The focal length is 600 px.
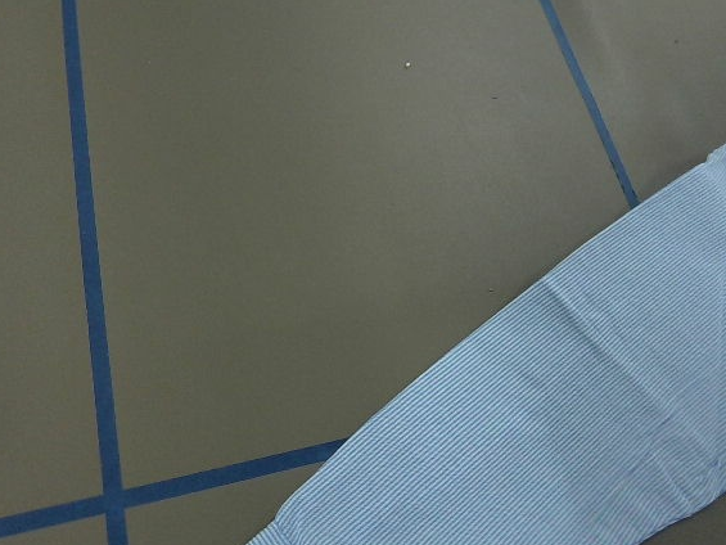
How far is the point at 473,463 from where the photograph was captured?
14.53 inches

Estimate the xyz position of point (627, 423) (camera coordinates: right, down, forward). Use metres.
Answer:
(0.177, 0.101, 0.401)

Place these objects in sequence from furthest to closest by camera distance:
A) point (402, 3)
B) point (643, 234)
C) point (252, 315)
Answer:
1. point (402, 3)
2. point (643, 234)
3. point (252, 315)

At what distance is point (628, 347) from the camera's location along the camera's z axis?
1.385 feet

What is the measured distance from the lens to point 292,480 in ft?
1.146

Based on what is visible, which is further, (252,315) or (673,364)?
(673,364)

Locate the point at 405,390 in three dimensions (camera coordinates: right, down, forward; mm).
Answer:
(27, 75, 381)

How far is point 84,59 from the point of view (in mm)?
425

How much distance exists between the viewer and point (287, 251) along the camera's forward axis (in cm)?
40.1

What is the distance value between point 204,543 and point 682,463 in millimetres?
308

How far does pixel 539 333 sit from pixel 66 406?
302 millimetres

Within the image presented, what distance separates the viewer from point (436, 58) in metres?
0.489

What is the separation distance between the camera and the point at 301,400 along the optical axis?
367 mm

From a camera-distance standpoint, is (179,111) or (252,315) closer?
(252,315)

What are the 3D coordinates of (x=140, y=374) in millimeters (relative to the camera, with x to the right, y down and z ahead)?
(-132, 61, 354)

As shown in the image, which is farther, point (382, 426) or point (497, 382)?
point (497, 382)

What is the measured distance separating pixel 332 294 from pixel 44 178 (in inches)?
7.98

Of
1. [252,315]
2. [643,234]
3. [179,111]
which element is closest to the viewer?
[252,315]

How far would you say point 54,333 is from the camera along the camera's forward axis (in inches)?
13.89

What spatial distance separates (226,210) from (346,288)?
0.318 ft

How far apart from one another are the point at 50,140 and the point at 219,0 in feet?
0.568

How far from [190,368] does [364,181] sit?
177mm

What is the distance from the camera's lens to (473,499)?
36.3cm
